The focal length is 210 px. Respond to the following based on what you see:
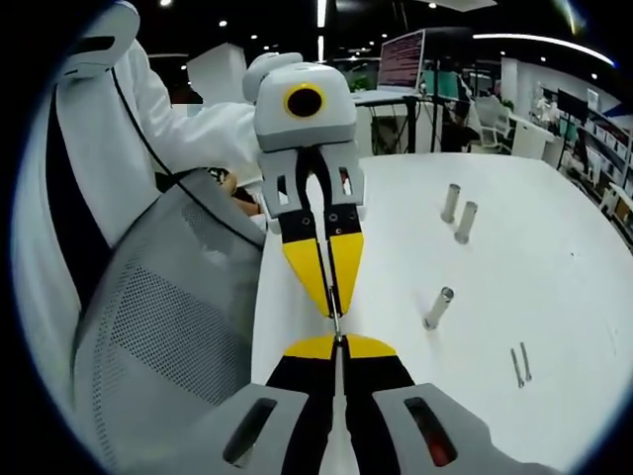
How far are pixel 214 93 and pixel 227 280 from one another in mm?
4555

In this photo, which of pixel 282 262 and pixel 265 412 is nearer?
pixel 265 412

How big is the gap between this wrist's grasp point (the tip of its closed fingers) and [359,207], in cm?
8.7

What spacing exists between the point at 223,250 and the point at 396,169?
424mm

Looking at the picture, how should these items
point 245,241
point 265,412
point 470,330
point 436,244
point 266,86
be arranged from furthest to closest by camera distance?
1. point 245,241
2. point 436,244
3. point 470,330
4. point 266,86
5. point 265,412

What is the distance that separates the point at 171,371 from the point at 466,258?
0.396 metres

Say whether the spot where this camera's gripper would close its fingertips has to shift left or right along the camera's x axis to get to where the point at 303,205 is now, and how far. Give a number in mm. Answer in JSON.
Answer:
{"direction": "left", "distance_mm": 21}

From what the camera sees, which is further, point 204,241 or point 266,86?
point 204,241

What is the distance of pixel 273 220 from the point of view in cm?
13.2

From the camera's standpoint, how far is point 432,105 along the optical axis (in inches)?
58.18

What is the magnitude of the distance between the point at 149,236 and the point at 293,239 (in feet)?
0.664

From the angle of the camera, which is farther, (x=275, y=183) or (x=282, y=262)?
(x=282, y=262)

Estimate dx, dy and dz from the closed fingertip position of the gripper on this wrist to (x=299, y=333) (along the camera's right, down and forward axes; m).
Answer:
(-0.037, 0.039, 0.092)

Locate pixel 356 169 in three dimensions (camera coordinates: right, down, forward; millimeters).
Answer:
(19, -52, 143)

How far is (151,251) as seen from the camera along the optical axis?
0.588 feet

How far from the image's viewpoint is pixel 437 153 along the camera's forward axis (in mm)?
548

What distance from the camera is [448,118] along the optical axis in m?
1.649

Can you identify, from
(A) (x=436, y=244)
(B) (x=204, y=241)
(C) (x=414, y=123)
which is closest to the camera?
(B) (x=204, y=241)

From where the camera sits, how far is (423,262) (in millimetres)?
266

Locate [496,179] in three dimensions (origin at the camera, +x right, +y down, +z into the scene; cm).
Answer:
(44.5, -16.9, 41.5)

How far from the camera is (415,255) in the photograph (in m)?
0.277

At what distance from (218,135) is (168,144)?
0.074 meters

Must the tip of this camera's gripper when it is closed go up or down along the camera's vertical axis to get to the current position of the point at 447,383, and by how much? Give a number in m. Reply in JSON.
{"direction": "down", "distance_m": 0.076}

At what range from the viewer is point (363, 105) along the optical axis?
19.35 inches

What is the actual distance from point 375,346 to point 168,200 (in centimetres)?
28.6

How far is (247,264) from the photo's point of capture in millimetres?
312

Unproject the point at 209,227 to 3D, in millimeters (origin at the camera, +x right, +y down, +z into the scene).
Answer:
(-172, -23, 266)
